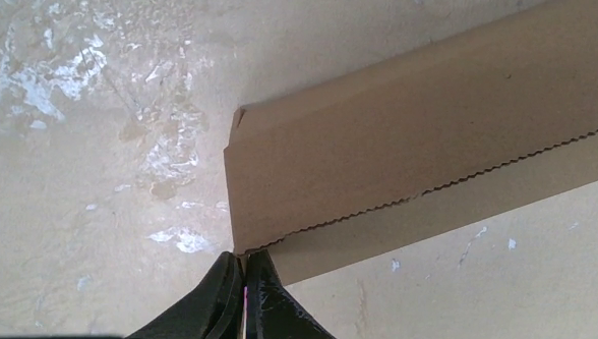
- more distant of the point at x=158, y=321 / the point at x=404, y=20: point at x=404, y=20
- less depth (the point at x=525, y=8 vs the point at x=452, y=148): point at x=452, y=148
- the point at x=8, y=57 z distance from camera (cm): 21.3
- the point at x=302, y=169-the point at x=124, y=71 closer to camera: point at x=302, y=169
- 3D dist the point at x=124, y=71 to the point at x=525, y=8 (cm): 20.5
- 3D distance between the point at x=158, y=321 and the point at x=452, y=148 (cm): 9.0
